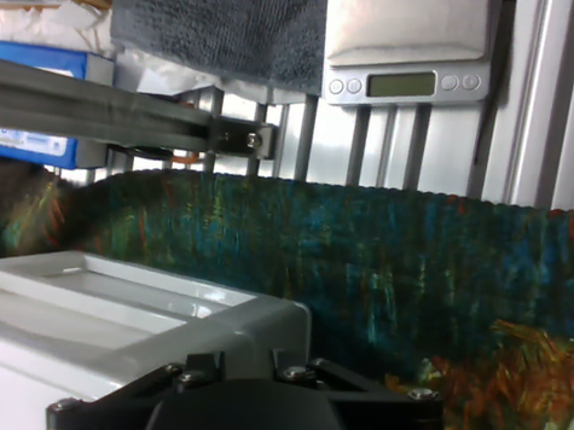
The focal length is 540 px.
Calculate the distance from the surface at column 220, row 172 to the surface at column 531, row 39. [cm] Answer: 23.4
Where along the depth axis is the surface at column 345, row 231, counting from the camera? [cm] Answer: 39.4
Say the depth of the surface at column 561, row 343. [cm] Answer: 34.4
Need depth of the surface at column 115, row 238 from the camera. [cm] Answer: 47.2
